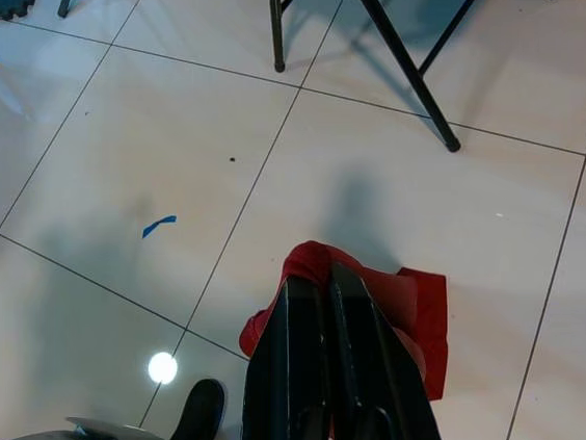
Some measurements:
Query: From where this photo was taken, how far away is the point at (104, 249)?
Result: 89.5 cm
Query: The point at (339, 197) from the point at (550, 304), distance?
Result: 39.1 cm
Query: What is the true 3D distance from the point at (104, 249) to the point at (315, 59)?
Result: 62.2 cm
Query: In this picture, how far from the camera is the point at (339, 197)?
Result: 81.0 cm
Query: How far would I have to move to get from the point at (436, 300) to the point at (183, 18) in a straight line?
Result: 90.4 cm
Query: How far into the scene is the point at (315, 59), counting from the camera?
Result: 92.7 cm
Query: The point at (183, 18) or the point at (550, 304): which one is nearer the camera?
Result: The point at (550, 304)
